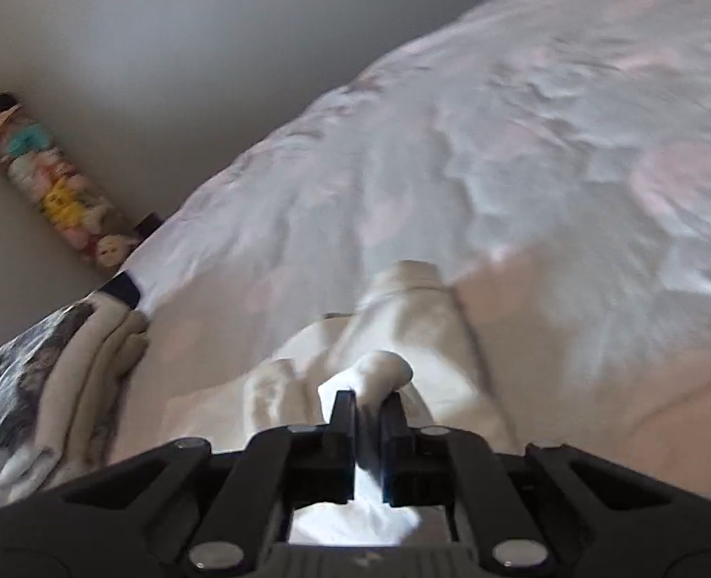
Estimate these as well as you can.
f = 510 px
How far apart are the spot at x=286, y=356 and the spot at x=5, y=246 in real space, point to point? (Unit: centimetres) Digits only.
196.5
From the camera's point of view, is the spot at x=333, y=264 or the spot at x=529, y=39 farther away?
spot at x=529, y=39
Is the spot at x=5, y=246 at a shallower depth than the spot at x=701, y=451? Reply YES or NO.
NO
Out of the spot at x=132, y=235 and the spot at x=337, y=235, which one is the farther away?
spot at x=132, y=235
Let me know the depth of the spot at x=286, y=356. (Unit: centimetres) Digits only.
41.5
